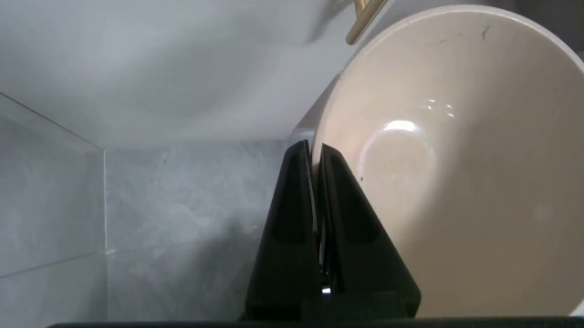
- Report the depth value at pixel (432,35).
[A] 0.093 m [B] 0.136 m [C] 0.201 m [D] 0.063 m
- B
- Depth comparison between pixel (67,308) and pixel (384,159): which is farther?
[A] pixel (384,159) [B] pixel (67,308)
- B
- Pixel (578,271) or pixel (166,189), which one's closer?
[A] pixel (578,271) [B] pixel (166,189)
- A
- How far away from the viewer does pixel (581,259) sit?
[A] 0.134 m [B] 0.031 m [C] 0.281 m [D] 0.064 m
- A
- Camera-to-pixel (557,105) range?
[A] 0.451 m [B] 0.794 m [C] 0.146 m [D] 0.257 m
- C
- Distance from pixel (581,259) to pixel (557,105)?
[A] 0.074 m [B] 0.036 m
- A
